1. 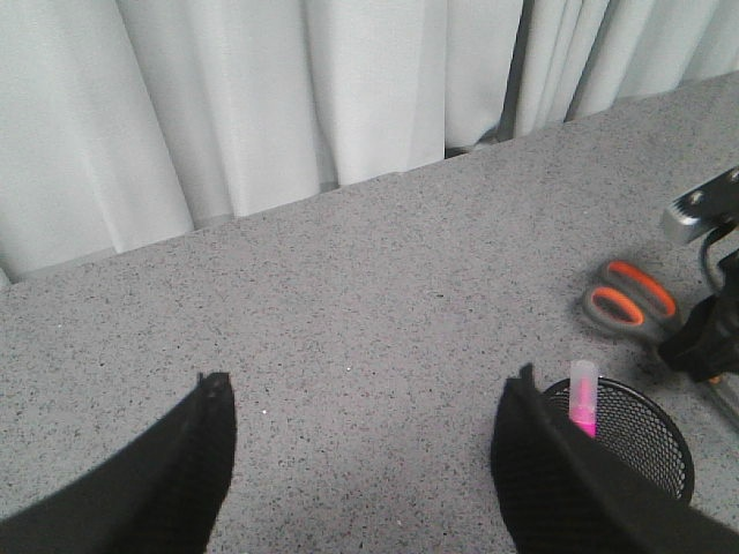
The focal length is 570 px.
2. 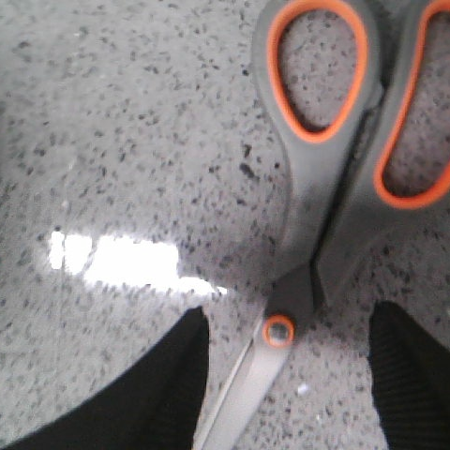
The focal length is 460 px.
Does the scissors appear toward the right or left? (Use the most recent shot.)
right
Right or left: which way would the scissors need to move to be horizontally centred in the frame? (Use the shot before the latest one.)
left
